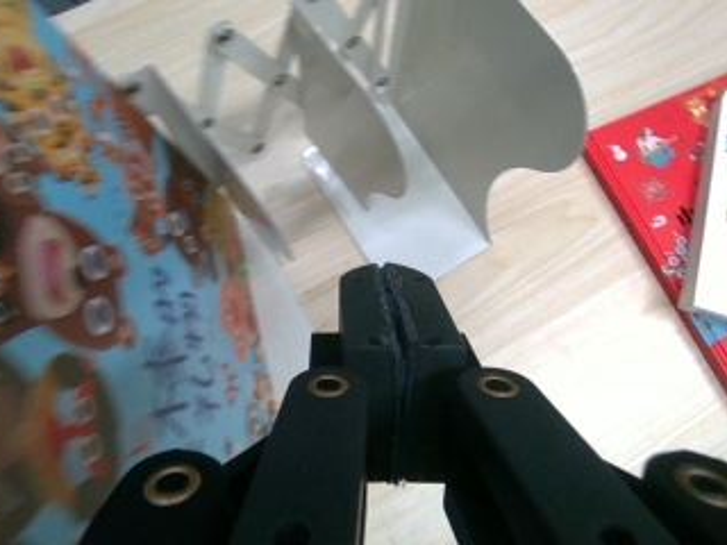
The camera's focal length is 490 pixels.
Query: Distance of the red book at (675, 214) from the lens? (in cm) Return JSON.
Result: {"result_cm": 37.4}
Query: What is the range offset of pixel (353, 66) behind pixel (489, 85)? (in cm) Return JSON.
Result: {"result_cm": 5.6}
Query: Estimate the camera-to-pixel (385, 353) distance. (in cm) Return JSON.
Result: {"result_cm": 8.0}
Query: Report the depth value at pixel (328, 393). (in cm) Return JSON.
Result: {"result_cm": 6.9}
